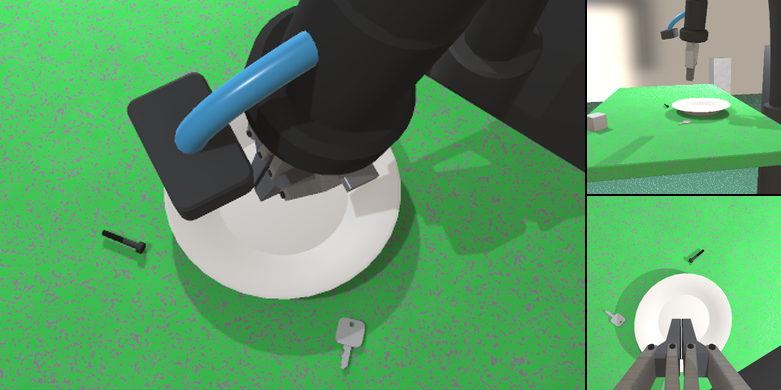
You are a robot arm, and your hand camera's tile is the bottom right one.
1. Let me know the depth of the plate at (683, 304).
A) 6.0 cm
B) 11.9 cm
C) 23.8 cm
C
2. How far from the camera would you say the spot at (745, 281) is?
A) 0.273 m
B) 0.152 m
A
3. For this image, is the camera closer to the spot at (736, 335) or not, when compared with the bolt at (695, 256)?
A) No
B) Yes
A
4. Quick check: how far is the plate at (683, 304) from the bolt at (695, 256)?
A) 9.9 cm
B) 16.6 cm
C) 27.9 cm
A
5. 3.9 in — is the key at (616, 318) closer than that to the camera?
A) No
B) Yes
A
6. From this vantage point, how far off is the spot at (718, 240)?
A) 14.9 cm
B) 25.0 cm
B
